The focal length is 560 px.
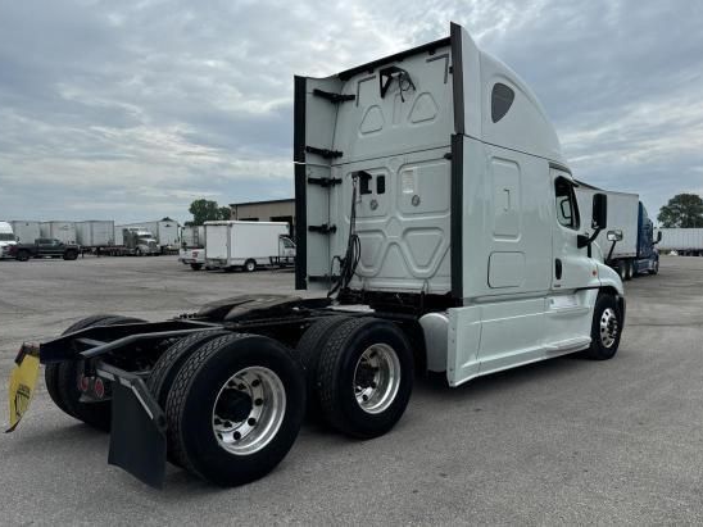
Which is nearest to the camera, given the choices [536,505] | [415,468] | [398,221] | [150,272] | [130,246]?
[536,505]

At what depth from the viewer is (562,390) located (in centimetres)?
611

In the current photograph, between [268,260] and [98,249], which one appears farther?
[98,249]

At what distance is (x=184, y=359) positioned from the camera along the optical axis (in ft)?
11.7

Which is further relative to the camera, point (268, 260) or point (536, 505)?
point (268, 260)

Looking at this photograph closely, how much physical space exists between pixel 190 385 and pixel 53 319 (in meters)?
10.2

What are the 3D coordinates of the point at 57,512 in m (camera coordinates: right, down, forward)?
(-1.73, 1.46, 3.39)

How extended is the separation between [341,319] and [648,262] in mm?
27313

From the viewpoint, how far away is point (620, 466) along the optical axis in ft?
13.0

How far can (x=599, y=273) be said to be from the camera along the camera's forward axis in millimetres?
7449

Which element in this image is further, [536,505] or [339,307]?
[339,307]

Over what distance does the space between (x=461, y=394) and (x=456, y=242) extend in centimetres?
176

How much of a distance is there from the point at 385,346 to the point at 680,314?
11.2 metres

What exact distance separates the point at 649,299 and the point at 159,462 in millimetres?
16959

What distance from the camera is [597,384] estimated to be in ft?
21.0

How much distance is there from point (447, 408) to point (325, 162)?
317 cm

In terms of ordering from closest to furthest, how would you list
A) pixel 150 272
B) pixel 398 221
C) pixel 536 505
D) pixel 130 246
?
pixel 536 505 < pixel 398 221 < pixel 150 272 < pixel 130 246

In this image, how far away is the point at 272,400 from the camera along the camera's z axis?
3.96 meters

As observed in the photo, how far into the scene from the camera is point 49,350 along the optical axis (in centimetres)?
404

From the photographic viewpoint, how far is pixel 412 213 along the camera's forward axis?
19.6 ft

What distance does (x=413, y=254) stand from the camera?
5.98 metres

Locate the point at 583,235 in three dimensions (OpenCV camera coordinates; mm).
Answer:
(2970, -363, 7126)

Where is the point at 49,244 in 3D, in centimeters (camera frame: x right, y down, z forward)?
(-2399, -154, 4576)
